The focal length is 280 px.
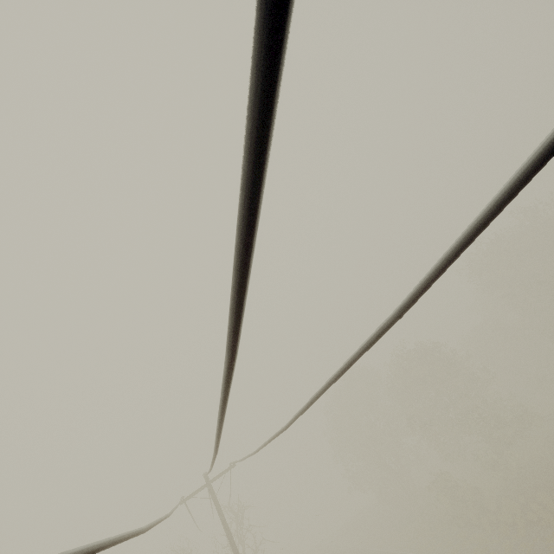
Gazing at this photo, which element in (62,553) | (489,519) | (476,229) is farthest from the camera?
(489,519)

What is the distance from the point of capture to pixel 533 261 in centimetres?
3183

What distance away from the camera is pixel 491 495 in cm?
2528

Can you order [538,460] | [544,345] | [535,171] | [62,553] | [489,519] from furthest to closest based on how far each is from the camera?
[544,345] > [538,460] > [489,519] > [62,553] > [535,171]

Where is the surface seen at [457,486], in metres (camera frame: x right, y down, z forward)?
(15.86, 18.37, 24.34)

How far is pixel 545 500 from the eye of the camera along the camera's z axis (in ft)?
64.2

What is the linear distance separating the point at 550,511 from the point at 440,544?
9.05 meters

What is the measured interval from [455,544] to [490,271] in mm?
26645

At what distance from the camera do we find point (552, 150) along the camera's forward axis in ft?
3.88

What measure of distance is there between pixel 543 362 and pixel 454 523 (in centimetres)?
2545

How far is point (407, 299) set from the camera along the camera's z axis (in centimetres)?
203

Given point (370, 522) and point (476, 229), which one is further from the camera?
point (370, 522)

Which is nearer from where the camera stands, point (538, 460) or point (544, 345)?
point (538, 460)

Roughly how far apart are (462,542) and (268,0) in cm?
3279

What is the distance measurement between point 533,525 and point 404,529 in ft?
48.6

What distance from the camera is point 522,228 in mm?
33188

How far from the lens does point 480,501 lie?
24.3 m

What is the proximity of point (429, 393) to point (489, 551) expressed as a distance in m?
14.0

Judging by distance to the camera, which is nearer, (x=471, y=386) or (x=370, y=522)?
(x=471, y=386)
